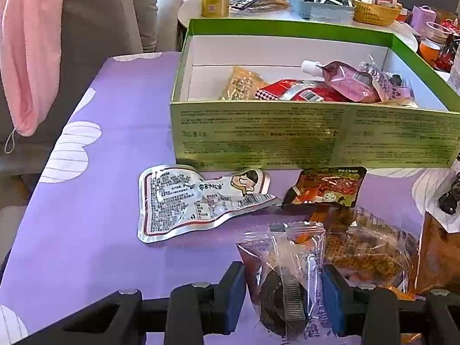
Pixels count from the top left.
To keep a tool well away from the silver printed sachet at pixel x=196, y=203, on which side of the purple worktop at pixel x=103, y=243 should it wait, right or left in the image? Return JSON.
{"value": "left"}
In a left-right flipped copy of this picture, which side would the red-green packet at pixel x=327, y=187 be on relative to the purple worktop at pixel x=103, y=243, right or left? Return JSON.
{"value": "left"}
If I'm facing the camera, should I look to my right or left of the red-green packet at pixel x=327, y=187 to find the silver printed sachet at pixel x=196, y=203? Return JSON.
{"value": "right"}
